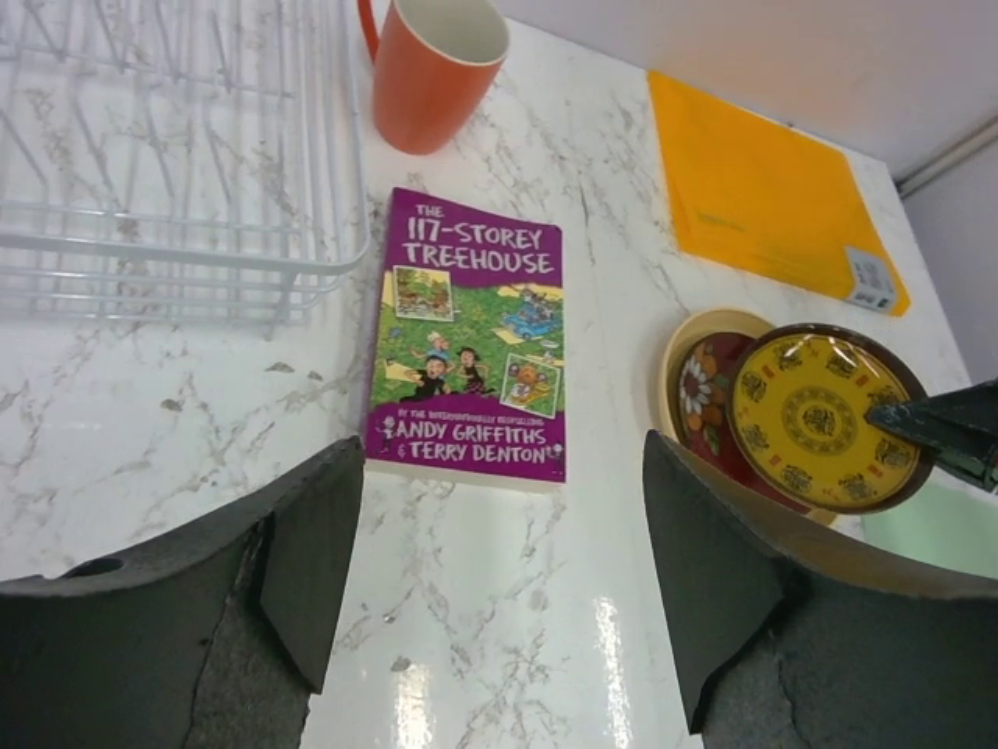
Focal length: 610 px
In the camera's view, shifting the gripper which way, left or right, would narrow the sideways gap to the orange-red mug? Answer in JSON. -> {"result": "left"}
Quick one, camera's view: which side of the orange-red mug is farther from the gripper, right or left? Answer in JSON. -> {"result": "left"}
